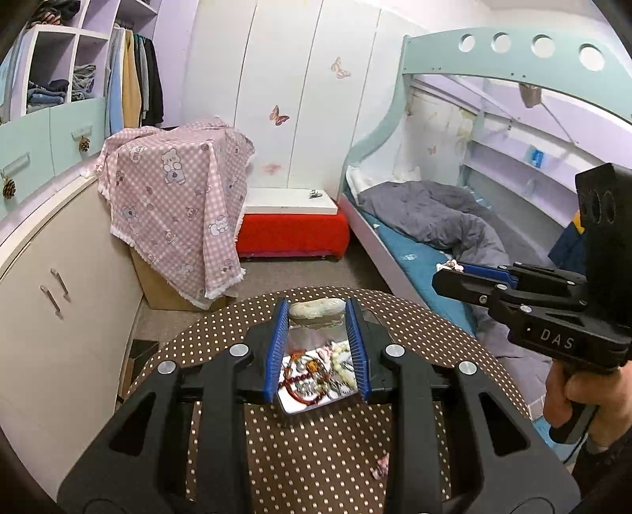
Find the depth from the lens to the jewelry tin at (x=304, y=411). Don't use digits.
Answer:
One hundred seventy-seven millimetres
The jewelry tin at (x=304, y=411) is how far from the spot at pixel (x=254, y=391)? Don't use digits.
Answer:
One hundred fifty-two millimetres
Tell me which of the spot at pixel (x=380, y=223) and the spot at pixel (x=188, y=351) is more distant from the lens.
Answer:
The spot at pixel (x=380, y=223)
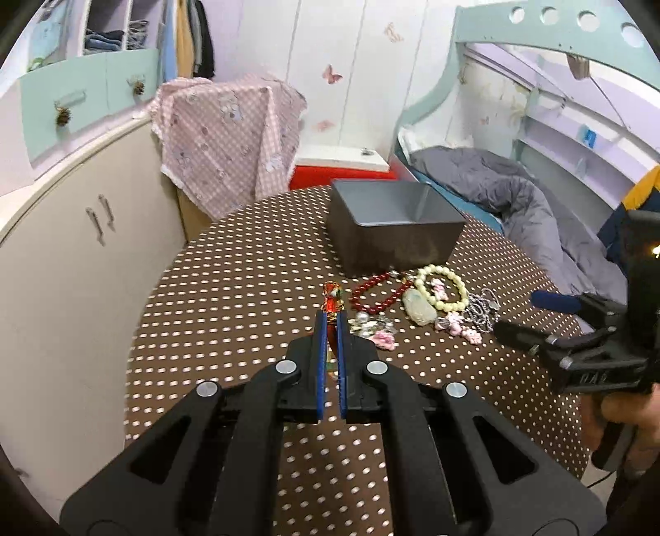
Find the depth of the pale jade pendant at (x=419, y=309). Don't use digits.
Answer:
Two hundred thirty-five millimetres
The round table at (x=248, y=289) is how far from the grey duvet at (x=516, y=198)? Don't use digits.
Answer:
One thousand two hundred thirteen millimetres
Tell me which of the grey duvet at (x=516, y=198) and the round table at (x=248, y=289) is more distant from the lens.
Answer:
The grey duvet
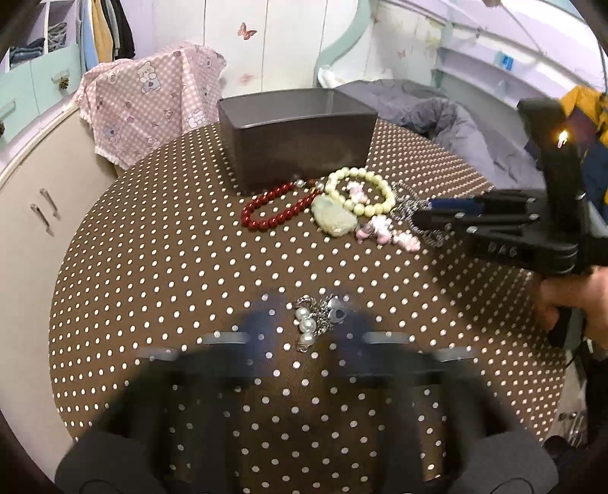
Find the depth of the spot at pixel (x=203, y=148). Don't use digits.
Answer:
Two hundred sixty-three millimetres
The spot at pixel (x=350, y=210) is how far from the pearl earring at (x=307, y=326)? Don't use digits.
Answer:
One hundred seven millimetres
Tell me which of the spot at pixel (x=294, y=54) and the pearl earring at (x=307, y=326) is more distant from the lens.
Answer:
The spot at pixel (x=294, y=54)
